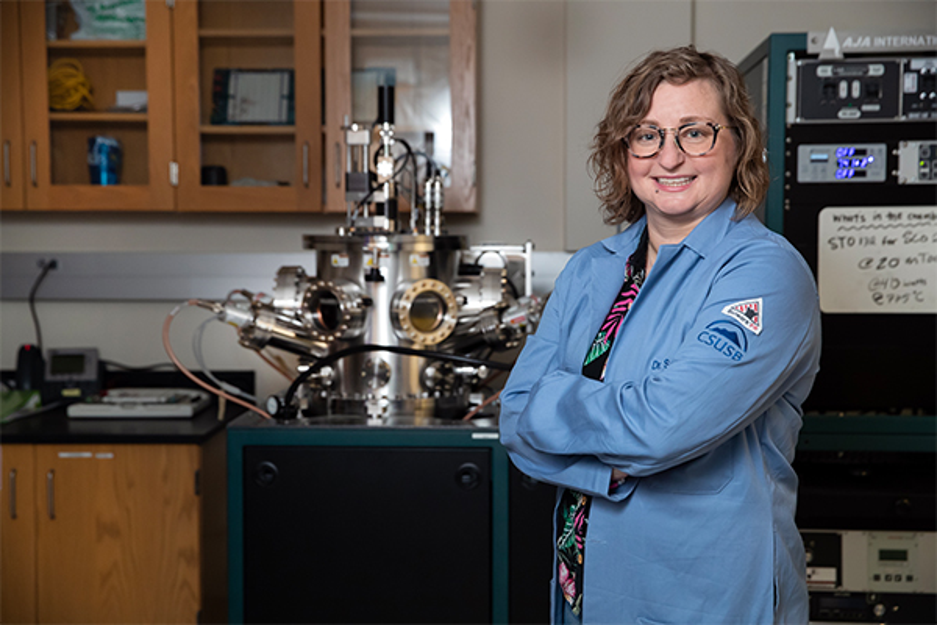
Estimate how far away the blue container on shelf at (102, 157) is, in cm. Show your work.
Edges: (104, 136), (104, 185)
Real size: about 14.5 cm
Apparent size = 185 - 136 = 49 px
Focal length: about 770 px
Depth = focal length * real size / apparent size = 770 * 14.5 / 49 = 227.9 cm
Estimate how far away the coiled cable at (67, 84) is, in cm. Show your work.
Edges: (69, 58), (69, 110)
Real size: about 15.3 cm
Apparent size = 110 - 58 = 52 px
Depth = focal length * real size / apparent size = 770 * 15.3 / 52 = 226.6 cm
